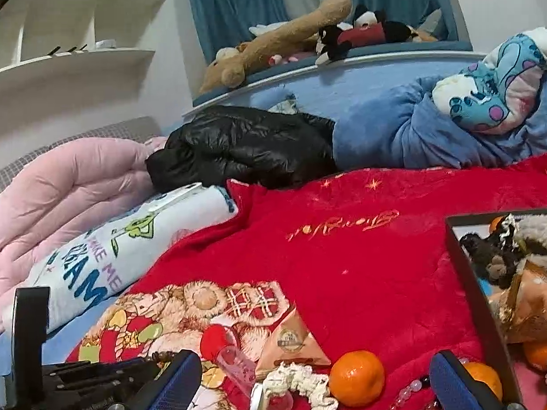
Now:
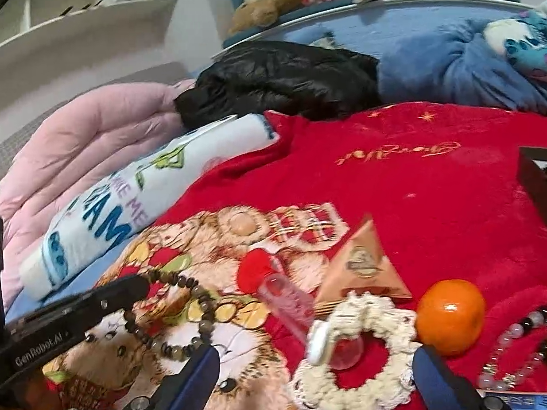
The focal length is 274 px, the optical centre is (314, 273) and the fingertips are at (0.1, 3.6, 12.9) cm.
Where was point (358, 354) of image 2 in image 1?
[289, 406]
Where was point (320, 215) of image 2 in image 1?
[267, 293]
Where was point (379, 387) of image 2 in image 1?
out of view
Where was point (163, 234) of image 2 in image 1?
[137, 303]
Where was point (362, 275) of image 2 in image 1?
[289, 350]
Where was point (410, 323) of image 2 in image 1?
[324, 384]
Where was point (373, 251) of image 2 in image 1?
[298, 331]
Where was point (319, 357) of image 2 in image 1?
[258, 409]
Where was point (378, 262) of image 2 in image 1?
[304, 338]
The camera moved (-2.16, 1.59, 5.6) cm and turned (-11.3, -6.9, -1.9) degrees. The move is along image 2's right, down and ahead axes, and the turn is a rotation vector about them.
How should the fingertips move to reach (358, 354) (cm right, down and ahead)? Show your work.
Match in image 1: (289, 406)
Lens distortion: too large to triangulate
Depth by eye ≈ 14.1 cm
Right of the camera = (x − centre x) × depth ÷ focal length = (358 − 314) × 14.1 ÷ 274 = 2.3 cm
Down from the camera = (y − centre y) × depth ÷ focal length = (354 − 273) × 14.1 ÷ 274 = 4.2 cm
Offset = (right, down, depth) − fingertips = (2.3, 4.2, 14.1) − (0.1, 3.6, 12.9) = (2.2, 0.6, 1.2) cm
Between the fingers? maybe
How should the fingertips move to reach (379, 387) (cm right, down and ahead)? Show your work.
Match in image 1: out of view, so can't triangulate
Depth by eye ≈ 11.8 cm
Right of the camera ≈ 3.0 cm
Down from the camera ≈ 5.4 cm
Offset = (right, down, depth) − fingertips = (3.0, 5.4, 11.8) − (0.1, 3.6, 12.9) = (2.9, 1.8, -1.1) cm
Between the fingers? maybe
